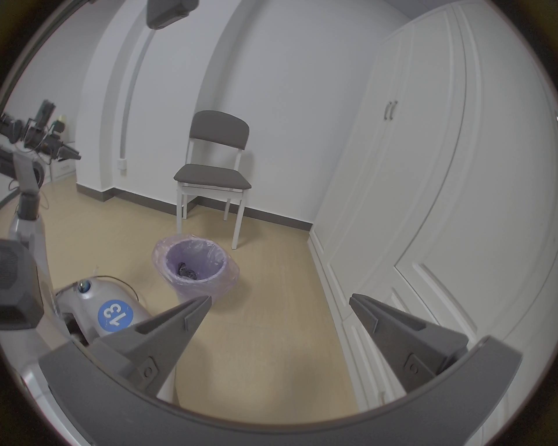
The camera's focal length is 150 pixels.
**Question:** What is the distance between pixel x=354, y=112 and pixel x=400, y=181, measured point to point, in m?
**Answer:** About 0.960 meters.

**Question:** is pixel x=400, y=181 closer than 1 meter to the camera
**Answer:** Yes.

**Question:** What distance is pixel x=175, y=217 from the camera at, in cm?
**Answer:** About 103.4 centimeters.

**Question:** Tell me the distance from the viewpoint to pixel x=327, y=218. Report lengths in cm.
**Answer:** About 102.4 centimeters.

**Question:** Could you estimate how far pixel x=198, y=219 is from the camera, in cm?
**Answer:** About 111.4 centimeters.

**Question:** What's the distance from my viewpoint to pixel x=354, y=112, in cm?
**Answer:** About 101.1 centimeters.

